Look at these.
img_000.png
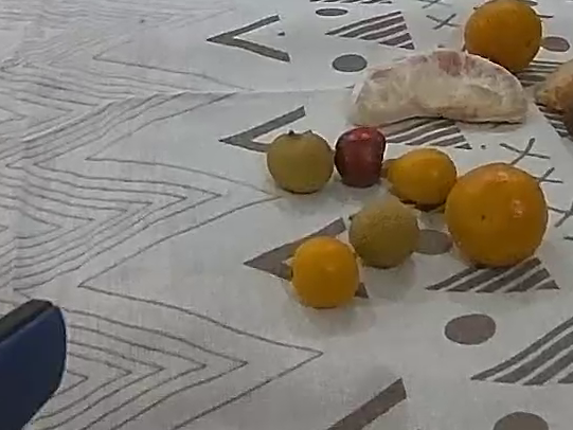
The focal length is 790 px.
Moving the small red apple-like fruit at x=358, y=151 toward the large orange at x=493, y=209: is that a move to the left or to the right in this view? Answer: right
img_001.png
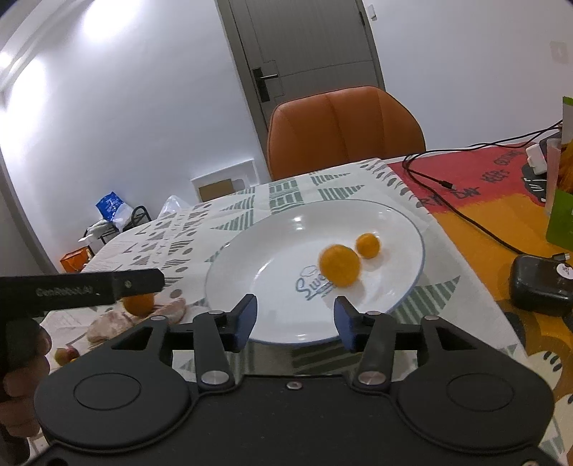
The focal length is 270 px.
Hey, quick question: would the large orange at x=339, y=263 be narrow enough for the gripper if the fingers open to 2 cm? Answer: Nope.
